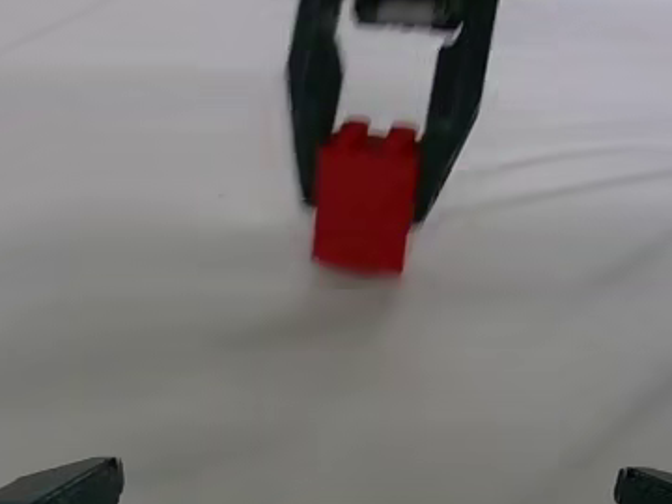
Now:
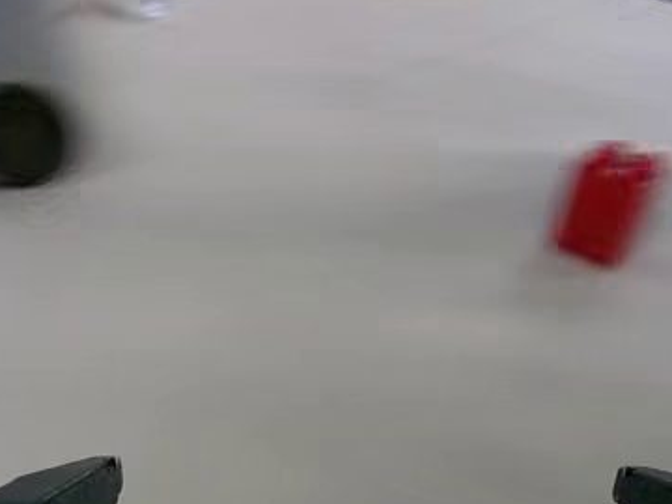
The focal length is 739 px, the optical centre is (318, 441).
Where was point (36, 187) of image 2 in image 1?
out of view
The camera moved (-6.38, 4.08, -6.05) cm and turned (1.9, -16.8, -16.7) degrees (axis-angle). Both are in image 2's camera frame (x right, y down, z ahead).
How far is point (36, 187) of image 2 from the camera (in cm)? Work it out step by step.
Match in image 1: out of view, so can't triangulate
Depth ~ 32.0 cm
